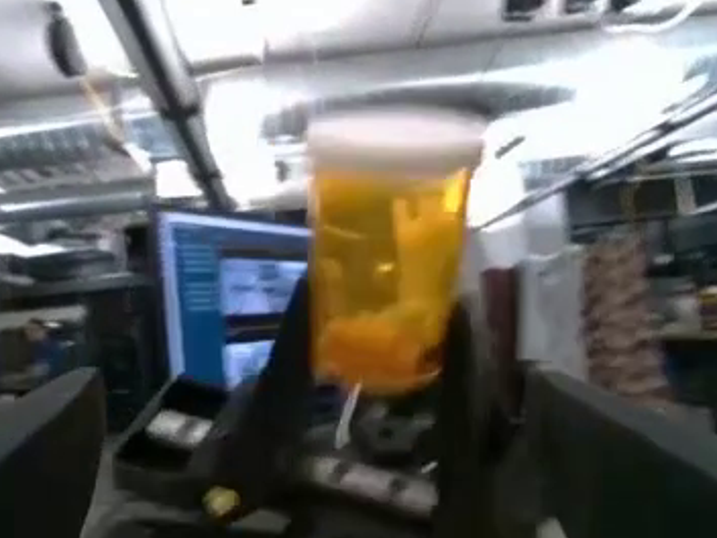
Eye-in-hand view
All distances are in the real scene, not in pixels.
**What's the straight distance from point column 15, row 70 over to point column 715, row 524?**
distance from point column 15, row 70 to point column 715, row 524 is roughly 4.3 metres

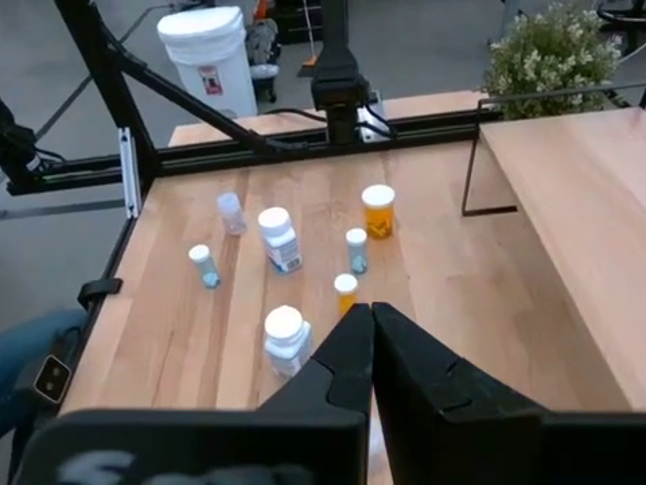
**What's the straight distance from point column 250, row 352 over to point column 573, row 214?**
distance from point column 250, row 352 to point column 573, row 214 is roughly 0.4 metres

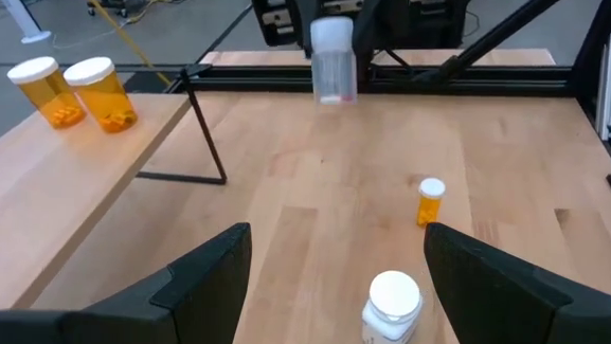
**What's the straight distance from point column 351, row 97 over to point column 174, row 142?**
distance from point column 351, row 97 to point column 174, row 142 is roughly 0.4 metres

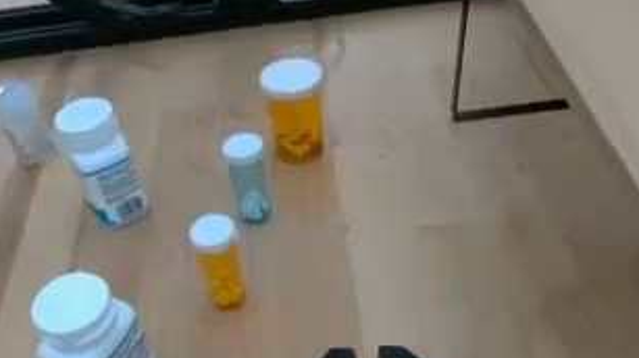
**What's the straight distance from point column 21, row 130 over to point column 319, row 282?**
distance from point column 21, row 130 to point column 319, row 282 is roughly 0.3 metres

